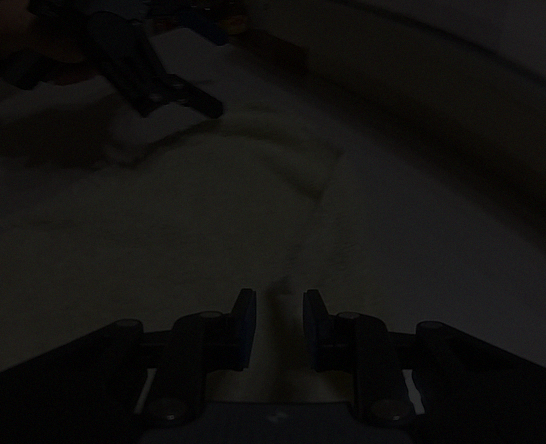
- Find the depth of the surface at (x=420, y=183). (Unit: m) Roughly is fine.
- 0.26 m
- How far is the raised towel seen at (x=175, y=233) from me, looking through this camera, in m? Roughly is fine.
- 0.24 m
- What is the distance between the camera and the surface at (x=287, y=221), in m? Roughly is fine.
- 0.24 m
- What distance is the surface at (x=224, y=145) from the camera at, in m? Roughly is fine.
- 0.30 m
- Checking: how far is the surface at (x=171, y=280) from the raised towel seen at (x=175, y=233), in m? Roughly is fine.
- 0.04 m
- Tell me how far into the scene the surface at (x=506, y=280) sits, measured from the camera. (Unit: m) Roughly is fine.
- 0.20 m
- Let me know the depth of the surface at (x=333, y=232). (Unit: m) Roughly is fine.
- 0.22 m
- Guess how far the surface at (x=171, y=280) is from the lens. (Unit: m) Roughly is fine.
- 0.21 m
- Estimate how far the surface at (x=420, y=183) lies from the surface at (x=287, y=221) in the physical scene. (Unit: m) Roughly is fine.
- 0.11 m
